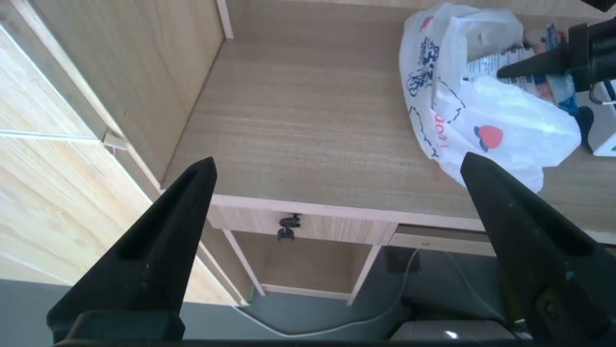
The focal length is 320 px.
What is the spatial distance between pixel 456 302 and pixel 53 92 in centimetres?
108.1

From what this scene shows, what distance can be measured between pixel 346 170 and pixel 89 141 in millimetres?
283

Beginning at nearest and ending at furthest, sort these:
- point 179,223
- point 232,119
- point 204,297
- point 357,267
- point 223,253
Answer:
point 179,223
point 232,119
point 223,253
point 357,267
point 204,297

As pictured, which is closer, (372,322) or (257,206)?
(257,206)

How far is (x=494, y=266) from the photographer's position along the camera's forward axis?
1.04 m

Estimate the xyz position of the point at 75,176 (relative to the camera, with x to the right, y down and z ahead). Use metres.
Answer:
(-0.266, -0.005, 0.367)

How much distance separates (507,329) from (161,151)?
3.485ft

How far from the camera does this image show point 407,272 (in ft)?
3.38

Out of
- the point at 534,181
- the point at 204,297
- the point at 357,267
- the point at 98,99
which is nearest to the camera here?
the point at 98,99

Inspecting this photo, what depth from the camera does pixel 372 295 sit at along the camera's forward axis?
0.99 metres

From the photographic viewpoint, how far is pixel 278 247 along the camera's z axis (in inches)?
37.99

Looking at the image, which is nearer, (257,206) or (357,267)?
(257,206)

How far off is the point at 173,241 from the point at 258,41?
546mm

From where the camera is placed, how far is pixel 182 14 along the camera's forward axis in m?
0.42

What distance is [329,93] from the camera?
0.49 meters

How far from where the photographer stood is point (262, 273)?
2.949 ft

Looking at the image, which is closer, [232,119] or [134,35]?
[134,35]

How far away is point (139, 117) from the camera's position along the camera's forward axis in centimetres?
34.5

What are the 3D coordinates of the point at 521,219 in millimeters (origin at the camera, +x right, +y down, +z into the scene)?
(61, 11, 91)

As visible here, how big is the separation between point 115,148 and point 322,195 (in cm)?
23.0

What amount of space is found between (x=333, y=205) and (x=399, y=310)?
735 millimetres

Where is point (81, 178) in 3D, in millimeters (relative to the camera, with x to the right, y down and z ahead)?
(-260, -3, 368)

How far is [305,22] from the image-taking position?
601 mm
